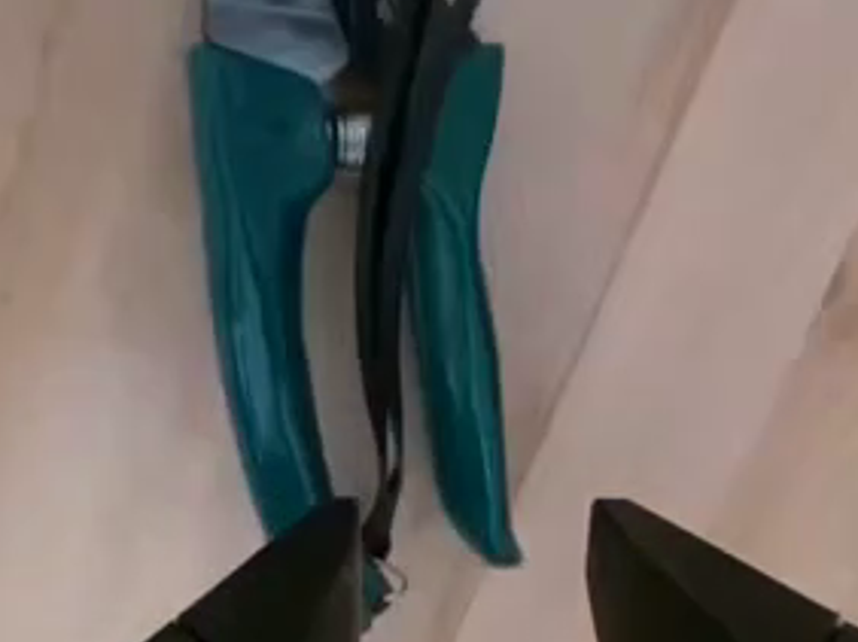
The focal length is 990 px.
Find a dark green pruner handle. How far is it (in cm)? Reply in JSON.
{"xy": [448, 269], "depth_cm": 15.9}
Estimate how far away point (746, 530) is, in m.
0.212
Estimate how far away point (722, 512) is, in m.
0.209
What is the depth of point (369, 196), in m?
0.153
